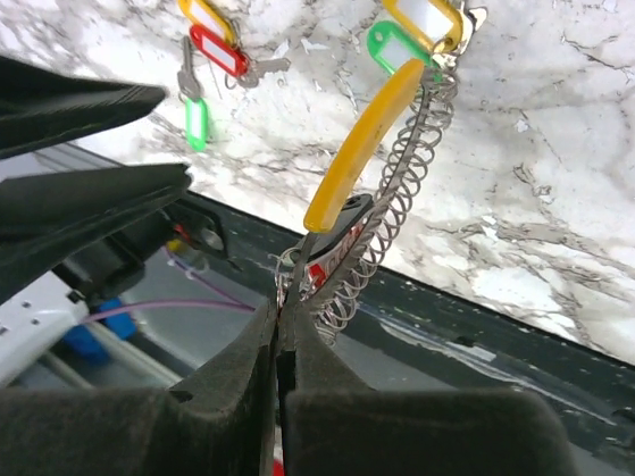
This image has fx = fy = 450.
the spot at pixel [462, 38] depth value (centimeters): 22
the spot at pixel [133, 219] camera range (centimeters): 14
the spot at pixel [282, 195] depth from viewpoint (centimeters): 39
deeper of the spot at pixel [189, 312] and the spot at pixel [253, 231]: spot at pixel [189, 312]
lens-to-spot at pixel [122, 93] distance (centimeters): 12
